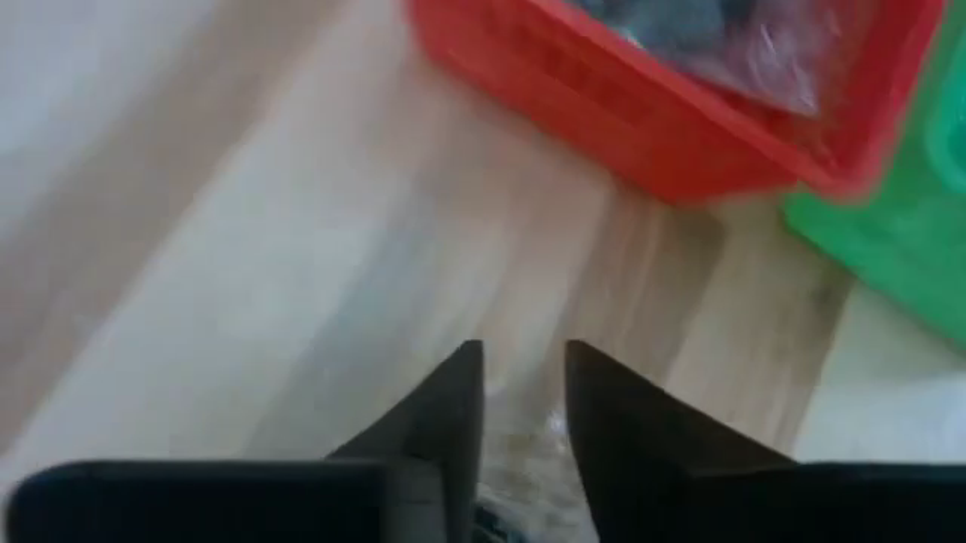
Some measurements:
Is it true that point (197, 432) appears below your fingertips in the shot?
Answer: yes
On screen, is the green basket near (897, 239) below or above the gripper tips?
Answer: above
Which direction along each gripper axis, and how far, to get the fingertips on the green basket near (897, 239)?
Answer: right 0.098 meters; up 0.021 meters; forward 0.027 meters
